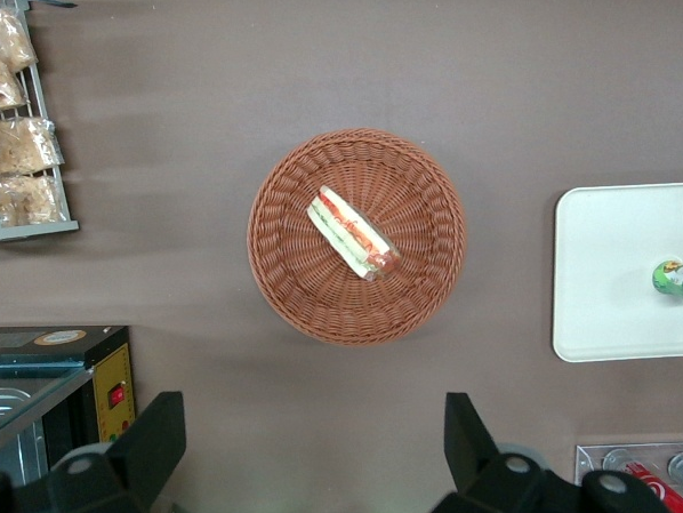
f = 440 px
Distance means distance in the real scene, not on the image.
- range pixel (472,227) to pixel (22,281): 639 mm
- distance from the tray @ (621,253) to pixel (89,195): 752 mm
